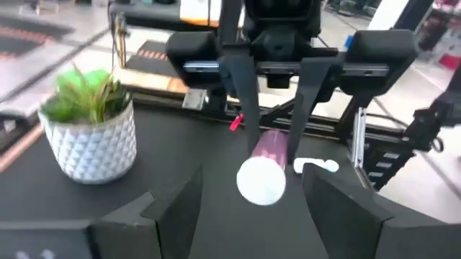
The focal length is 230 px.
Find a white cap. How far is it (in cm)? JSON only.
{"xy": [261, 180], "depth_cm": 11.9}
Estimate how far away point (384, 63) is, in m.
0.170
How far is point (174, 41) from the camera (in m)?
0.187
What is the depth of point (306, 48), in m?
0.181
